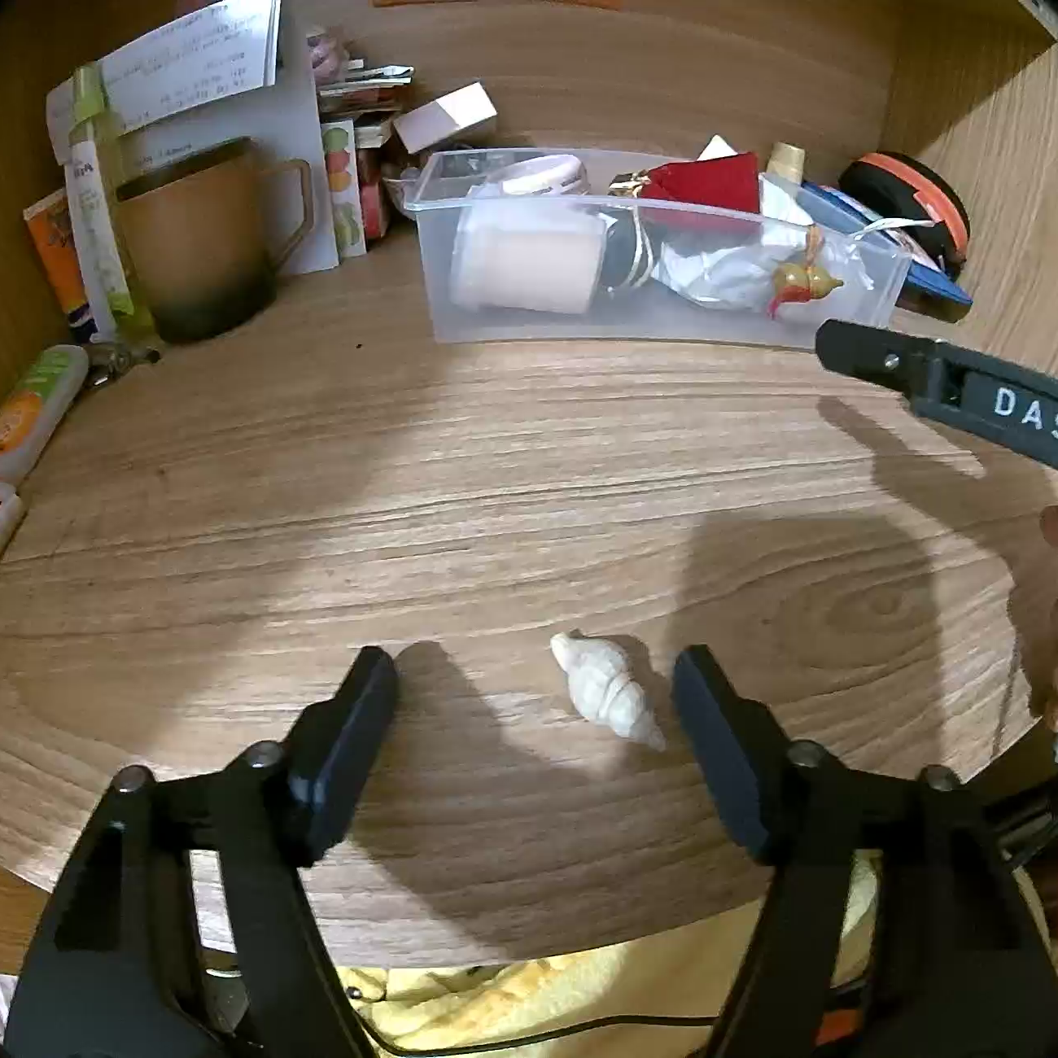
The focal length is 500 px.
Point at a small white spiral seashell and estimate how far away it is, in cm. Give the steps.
Location: (607, 687)
Edge pixels: (574, 707), (635, 680)
Apparent size = √((635 - 574)² + (707 - 680)²) = 67 px
Real size ≈ 1.6 cm
Distance = focal length × real size / apparent size = 500 × 1.6 / 67 = 11.9 cm
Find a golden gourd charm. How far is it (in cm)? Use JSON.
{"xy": [802, 281], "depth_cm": 19.2}
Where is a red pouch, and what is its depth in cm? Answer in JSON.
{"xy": [708, 182], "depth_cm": 21.1}
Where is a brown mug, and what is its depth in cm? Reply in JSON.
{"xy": [212, 236], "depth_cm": 19.4}
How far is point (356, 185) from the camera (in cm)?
25.9
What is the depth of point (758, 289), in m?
0.203
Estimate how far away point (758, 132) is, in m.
0.328
